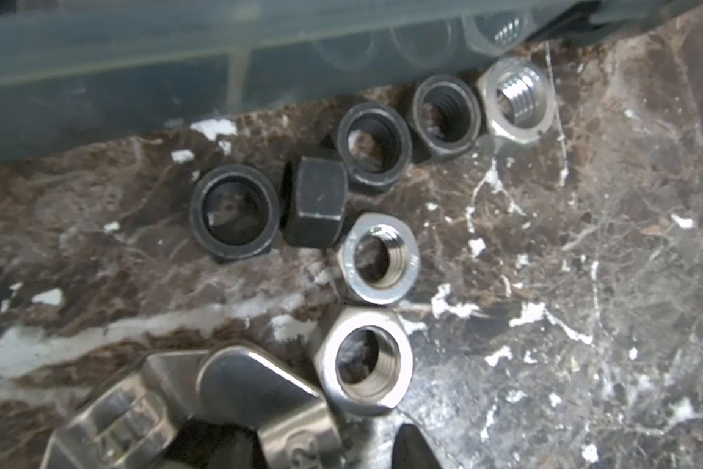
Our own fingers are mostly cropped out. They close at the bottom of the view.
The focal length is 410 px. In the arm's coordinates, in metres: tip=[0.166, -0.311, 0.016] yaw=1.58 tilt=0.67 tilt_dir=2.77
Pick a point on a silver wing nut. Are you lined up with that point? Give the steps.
Silver wing nut: pixel (292, 455)
Where the gripper would land, going straight down: (319, 456)
Offset right in the picture ≈ -0.008 m
Offset up in the picture ≈ 0.003 m
Picture right, in the arm's axes = (cos(yaw), sin(yaw)) = (cos(1.58), sin(1.58)) = (-0.009, 1.000)
Picture up, in the arm's axes = (-sin(yaw), cos(yaw)) = (-1.000, -0.009)
Move = offset right * picture right + offset up * picture up = -0.008 * (-0.009, 1.000) + 0.003 * (-1.000, -0.009) = (-0.003, -0.008) m
New position = tip + move = (0.166, -0.311) + (-0.003, -0.008) = (0.163, -0.319) m
Distance to move = sqrt((-0.003)^2 + (-0.008)^2) = 0.009 m
Lined up (within 0.02 m)? 0.009 < 0.02, so yes
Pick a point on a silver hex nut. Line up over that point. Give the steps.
Silver hex nut: pixel (365, 359)
Where the gripper would land, going straight down: (319, 456)
Offset right in the picture ≈ 0.015 m
Offset up in the picture ≈ 0.018 m
Picture right, in the arm's axes = (cos(yaw), sin(yaw)) = (cos(1.58), sin(1.58)) = (-0.009, 1.000)
Picture up, in the arm's axes = (-sin(yaw), cos(yaw)) = (-1.000, -0.009)
Move = offset right * picture right + offset up * picture up = 0.015 * (-0.009, 1.000) + 0.018 * (-1.000, -0.009) = (-0.018, 0.015) m
New position = tip + move = (0.166, -0.311) + (-0.018, 0.015) = (0.148, -0.296) m
Distance to move = sqrt((-0.018)^2 + 0.015^2) = 0.023 m
Lined up already (within 0.02 m)? 0.023 >= 0.02, so no
